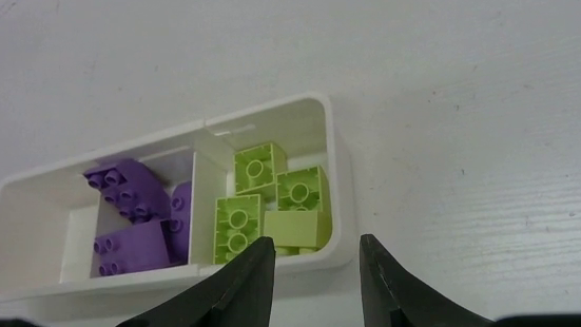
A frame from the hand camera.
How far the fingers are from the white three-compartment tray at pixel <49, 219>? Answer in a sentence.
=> The gap from the gripper tips to the white three-compartment tray is around 0.309 m.
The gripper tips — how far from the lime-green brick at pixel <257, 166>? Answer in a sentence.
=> The distance separating the lime-green brick at pixel <257, 166> from the fingertips is 0.147 m.
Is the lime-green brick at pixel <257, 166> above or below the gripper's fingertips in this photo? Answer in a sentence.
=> The lime-green brick at pixel <257, 166> appears above the gripper's fingertips in the photo.
